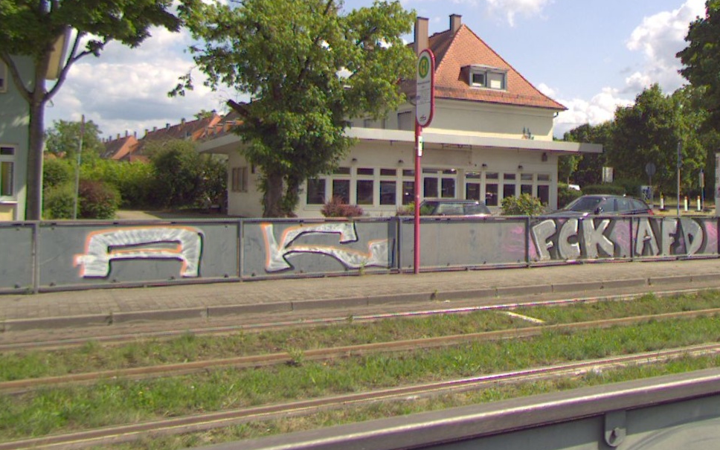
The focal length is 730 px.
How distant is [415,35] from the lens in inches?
1829

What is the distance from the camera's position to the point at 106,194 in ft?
106

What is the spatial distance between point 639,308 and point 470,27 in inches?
1481

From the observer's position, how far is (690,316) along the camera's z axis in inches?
333

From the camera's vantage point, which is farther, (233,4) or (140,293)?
(233,4)

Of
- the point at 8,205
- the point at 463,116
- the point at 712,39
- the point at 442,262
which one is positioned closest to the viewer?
the point at 442,262

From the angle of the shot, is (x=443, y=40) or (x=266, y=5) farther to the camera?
(x=443, y=40)

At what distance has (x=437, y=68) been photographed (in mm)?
41376

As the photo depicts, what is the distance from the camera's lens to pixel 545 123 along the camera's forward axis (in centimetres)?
4394

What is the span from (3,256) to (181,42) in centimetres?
1666

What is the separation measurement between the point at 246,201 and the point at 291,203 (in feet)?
32.3

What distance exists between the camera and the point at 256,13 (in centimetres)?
2104

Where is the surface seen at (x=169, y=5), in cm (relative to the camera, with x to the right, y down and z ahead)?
(-507, -569, 2017)

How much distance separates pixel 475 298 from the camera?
9855 mm

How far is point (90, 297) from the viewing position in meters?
9.33

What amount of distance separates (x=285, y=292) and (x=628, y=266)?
20.0ft

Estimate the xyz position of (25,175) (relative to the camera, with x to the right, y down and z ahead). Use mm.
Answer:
(-8886, -1339, 20924)

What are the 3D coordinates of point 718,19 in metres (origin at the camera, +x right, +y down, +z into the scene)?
(15.33, -8.42, 29.37)

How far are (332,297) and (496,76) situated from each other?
3567 cm

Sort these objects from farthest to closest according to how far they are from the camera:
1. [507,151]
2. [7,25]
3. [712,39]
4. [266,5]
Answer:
[507,151] > [712,39] > [266,5] > [7,25]

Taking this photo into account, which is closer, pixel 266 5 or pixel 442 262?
pixel 442 262

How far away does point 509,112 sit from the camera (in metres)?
42.8

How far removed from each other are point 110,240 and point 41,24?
13363 millimetres
